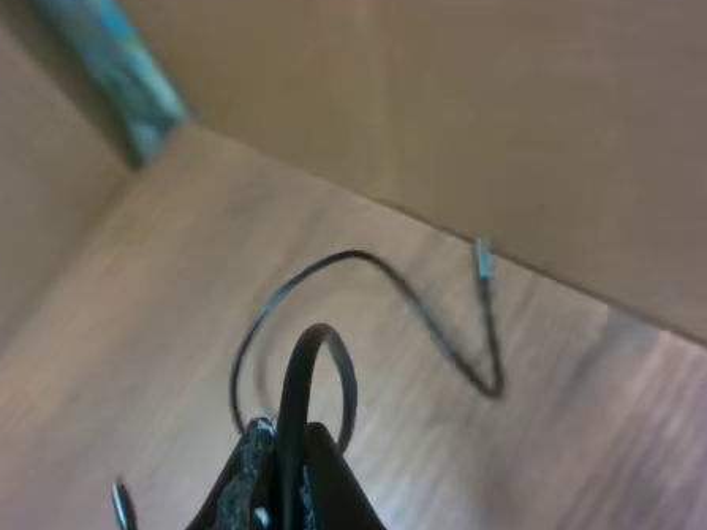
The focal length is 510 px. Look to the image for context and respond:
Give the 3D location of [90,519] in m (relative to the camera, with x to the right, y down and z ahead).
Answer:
(-0.177, 0.172, 0.329)

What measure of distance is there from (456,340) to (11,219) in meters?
0.330

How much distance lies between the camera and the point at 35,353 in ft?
1.261

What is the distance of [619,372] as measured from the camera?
1.079ft

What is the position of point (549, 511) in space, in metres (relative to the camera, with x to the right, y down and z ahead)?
(0.110, 0.139, 0.303)

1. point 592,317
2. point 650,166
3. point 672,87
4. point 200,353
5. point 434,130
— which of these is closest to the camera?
point 672,87

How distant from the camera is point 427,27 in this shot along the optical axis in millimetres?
224

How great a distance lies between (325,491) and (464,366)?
287mm

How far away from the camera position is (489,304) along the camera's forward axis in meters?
0.356

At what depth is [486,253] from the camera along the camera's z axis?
371mm

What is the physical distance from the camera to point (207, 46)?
13.08 inches

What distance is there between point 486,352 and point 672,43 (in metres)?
0.211

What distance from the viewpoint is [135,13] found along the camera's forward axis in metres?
0.344

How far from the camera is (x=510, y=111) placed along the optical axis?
0.243 meters

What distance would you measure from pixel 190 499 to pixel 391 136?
0.869 feet

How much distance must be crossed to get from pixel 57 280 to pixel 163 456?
7.14 inches

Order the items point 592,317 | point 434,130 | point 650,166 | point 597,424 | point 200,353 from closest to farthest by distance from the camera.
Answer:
point 650,166
point 434,130
point 597,424
point 592,317
point 200,353

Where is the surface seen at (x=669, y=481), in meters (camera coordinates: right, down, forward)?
(0.174, 0.120, 0.303)

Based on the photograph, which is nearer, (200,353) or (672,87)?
(672,87)

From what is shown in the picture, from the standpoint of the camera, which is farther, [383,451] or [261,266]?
[261,266]

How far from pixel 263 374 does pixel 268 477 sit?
0.295m

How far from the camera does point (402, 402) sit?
33.7 centimetres

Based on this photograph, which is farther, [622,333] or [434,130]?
[622,333]
